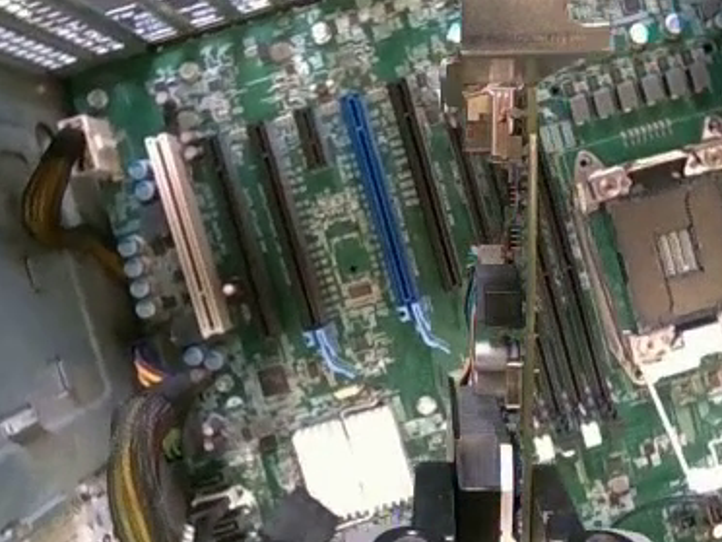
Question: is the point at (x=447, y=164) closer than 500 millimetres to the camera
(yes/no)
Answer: yes

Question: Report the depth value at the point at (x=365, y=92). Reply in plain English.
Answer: The range from the camera to the point at (x=365, y=92) is 326 millimetres.

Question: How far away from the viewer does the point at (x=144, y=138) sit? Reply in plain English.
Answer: The point at (x=144, y=138) sits 337 millimetres from the camera.

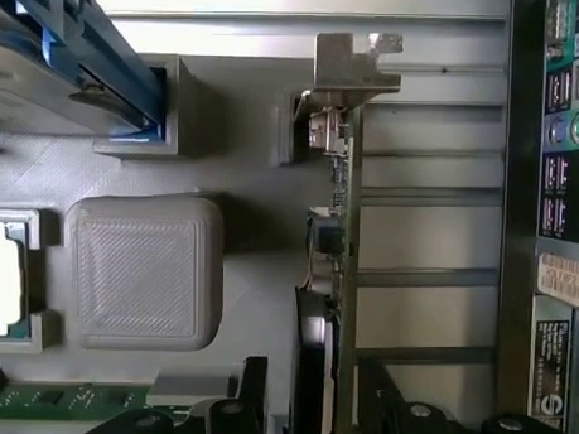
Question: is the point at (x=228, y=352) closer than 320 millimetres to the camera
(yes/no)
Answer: yes

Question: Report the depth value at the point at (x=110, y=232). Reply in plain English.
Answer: The range from the camera to the point at (x=110, y=232) is 88 millimetres.

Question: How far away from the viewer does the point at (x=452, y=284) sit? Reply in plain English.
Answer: The point at (x=452, y=284) sits 245 millimetres from the camera.

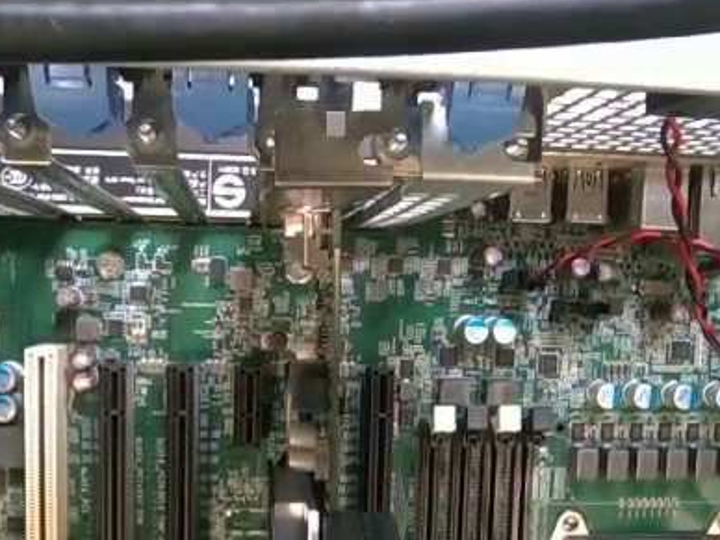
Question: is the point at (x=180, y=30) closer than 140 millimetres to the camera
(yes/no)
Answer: yes

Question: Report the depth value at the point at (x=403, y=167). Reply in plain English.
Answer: The range from the camera to the point at (x=403, y=167) is 124 millimetres.

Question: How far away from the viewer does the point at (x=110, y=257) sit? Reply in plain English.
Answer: The point at (x=110, y=257) sits 221 millimetres from the camera.

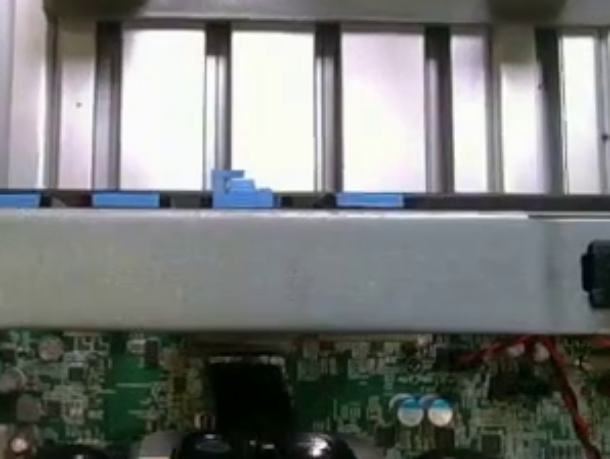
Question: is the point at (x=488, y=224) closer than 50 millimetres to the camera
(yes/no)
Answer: no

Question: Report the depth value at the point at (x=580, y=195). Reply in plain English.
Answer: The range from the camera to the point at (x=580, y=195) is 288 millimetres.

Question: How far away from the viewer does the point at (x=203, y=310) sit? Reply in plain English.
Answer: The point at (x=203, y=310) sits 110 millimetres from the camera.

